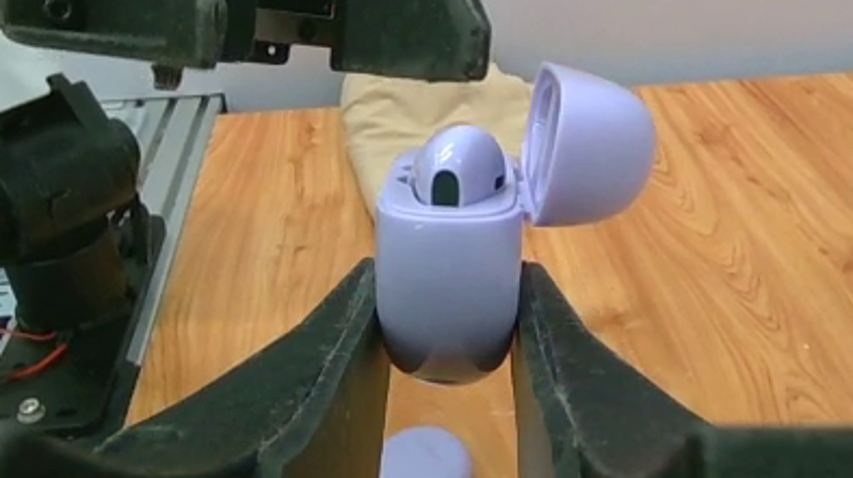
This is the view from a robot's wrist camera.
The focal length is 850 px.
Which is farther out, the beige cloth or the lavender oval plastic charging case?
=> The beige cloth is more distant.
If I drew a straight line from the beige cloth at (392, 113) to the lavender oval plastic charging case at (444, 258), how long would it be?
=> About 0.598 m, straight-line.
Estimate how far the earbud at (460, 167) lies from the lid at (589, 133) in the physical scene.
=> Close to 0.018 m.
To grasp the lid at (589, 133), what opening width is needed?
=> Around 0.019 m across.
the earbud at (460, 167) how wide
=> Looks like 0.013 m.
